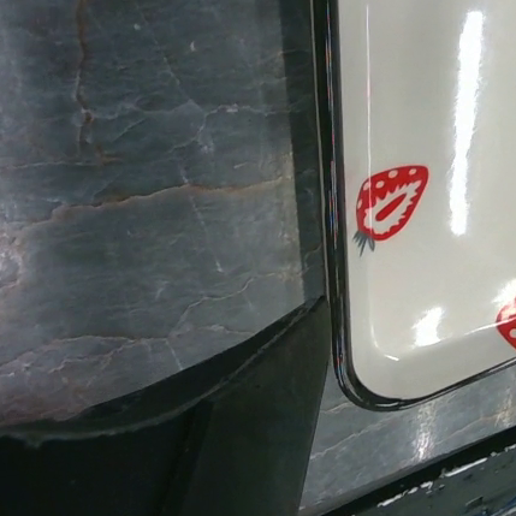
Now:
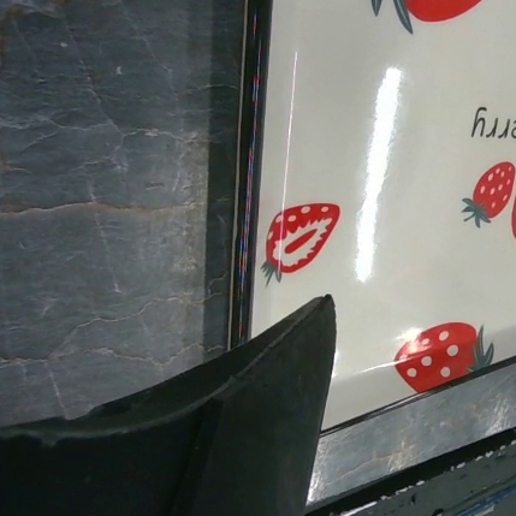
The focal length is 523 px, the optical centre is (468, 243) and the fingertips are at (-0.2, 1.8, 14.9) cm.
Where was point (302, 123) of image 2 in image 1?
[380, 83]
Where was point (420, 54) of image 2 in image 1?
out of view
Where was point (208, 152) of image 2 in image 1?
[289, 122]
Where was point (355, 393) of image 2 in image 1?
[456, 358]
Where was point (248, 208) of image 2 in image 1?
[333, 180]
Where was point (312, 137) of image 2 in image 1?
[392, 97]
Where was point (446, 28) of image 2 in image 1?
out of view
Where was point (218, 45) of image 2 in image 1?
[286, 6]
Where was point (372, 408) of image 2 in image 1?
[476, 371]
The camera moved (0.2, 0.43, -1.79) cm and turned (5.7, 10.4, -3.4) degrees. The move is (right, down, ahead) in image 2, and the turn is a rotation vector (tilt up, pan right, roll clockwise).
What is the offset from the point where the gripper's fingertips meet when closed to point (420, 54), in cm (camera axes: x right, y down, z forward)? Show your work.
In image 1: out of view, so can't triangulate
Depth by eye ≈ 23.5 cm
Right of the camera = (x − centre x) × depth ÷ focal length = (420 − 468) × 23.5 ÷ 523 = -2.2 cm
Down from the camera = (y − centre y) × depth ÷ focal length = (54 − 243) × 23.5 ÷ 523 = -8.5 cm
Offset = (right, down, depth) − fingertips = (-2.2, -8.5, 23.5) − (-0.2, 1.8, 14.9) = (-2.0, -10.3, 8.6) cm
Would the fingertips close on that exact spot? no
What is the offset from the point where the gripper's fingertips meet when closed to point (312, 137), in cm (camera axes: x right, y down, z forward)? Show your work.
In image 1: (392, 97)
Lens distortion: small, but the shift is too small to rely on once the turn is undone
Depth by eye ≈ 21.6 cm
Right of the camera = (x − centre x) × depth ÷ focal length = (312 − 468) × 21.6 ÷ 523 = -6.4 cm
Down from the camera = (y − centre y) × depth ÷ focal length = (137 − 243) × 21.6 ÷ 523 = -4.4 cm
Offset = (right, down, depth) − fingertips = (-6.4, -4.4, 21.6) − (-0.2, 1.8, 14.9) = (-6.2, -6.2, 6.7) cm
Would the fingertips close on that exact spot? no
